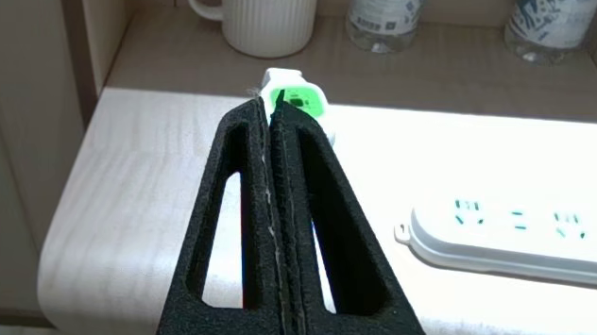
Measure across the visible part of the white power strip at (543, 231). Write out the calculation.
Actual size ≈ 5.4 cm
Edge pixels: (537, 278), (548, 200)
Apparent size = √((548 − 537)² + (278 − 200)²) = 79 px
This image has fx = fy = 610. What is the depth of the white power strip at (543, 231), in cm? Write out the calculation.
Distance = focal length × actual size / apparent size = 610 × 5.4 / 79 = 41.7 cm
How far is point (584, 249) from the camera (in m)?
0.393
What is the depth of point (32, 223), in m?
0.918
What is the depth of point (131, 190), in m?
0.467
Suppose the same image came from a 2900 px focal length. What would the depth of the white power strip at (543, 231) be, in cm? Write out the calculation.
Distance = focal length × actual size / apparent size = 2900 × 5.4 / 79 = 198.2 cm
